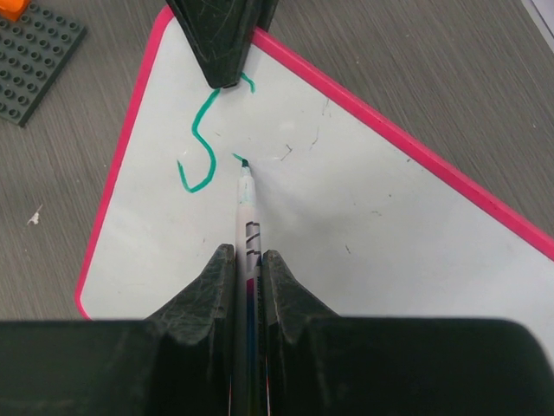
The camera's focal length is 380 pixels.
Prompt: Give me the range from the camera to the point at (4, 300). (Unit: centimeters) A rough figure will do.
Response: Somewhere near 33 cm.

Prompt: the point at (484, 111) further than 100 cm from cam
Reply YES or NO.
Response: NO

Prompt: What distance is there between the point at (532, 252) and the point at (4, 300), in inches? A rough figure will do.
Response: About 16 in apart.

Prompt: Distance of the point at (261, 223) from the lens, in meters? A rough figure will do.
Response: Close to 0.19 m.

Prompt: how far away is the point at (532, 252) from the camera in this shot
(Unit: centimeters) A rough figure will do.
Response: 15 cm.

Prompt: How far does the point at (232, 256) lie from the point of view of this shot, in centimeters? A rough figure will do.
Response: Its depth is about 13 cm.

